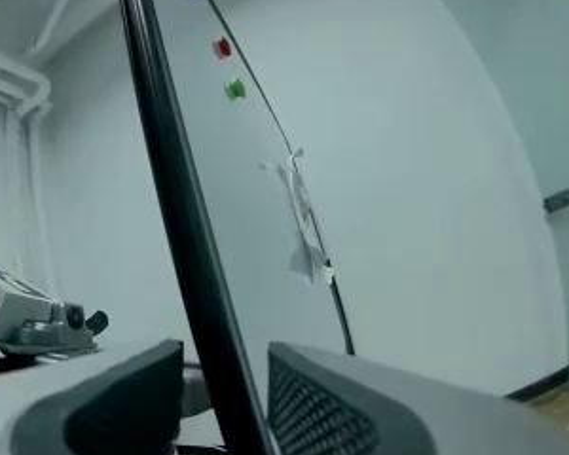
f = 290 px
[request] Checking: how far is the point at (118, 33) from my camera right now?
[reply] 1.73 m
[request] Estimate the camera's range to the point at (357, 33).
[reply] 1.47 m
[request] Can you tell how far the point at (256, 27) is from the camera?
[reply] 1.57 m
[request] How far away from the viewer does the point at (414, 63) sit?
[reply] 1.42 m
